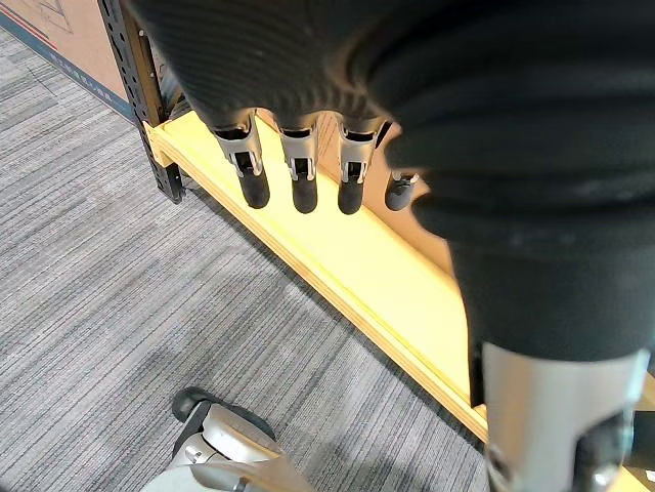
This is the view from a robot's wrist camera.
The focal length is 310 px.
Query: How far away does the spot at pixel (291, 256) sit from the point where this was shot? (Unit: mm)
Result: Its depth is about 470 mm.
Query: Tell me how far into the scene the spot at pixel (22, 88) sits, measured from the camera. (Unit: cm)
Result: Somewhere near 63.1 cm.
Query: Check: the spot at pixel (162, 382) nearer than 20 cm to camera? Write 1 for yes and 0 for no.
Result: 0
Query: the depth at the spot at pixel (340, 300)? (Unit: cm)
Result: Roughly 46.7 cm.
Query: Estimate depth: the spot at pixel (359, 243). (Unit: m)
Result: About 0.491 m from the camera.
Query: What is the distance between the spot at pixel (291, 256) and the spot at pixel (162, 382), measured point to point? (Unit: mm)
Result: Close to 313 mm.
